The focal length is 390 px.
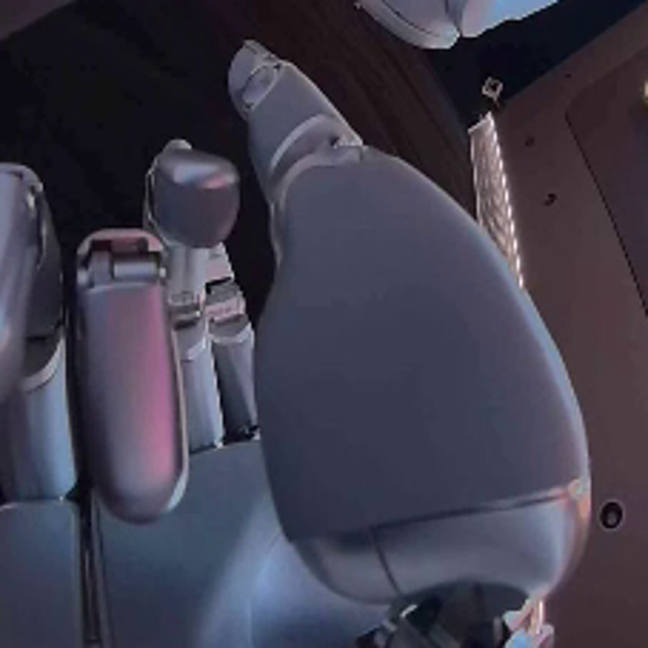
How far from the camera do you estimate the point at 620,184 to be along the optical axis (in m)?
1.606

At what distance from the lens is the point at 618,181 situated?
1624 millimetres

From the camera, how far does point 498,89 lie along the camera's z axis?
8.250 feet

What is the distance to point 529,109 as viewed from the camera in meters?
2.370

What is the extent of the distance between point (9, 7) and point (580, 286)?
2000mm

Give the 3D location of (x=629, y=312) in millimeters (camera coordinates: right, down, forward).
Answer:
(1273, 31, 1358)

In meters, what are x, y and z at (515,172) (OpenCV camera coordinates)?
(1.226, -0.710, 2.204)

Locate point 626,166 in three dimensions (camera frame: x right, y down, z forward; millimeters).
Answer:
(1604, -555, 1612)

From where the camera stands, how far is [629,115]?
1708 mm

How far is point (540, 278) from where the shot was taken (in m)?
1.761

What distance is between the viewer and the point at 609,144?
174.4cm

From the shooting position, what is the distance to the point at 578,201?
177.1 centimetres

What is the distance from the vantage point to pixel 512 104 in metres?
2.522
